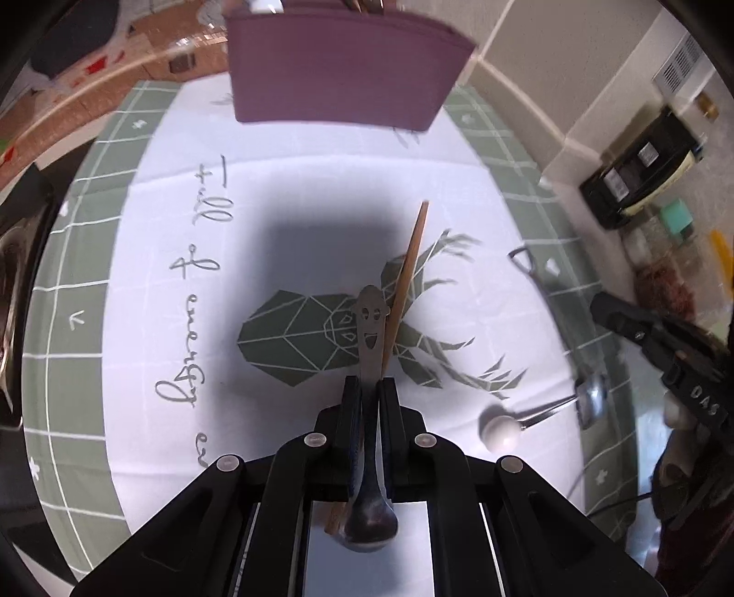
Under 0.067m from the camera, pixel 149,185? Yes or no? No.
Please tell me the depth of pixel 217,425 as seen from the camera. 0.113m.
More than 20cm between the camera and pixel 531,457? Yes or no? No.
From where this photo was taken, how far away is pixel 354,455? 0.075m.
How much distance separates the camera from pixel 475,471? 0.067m.
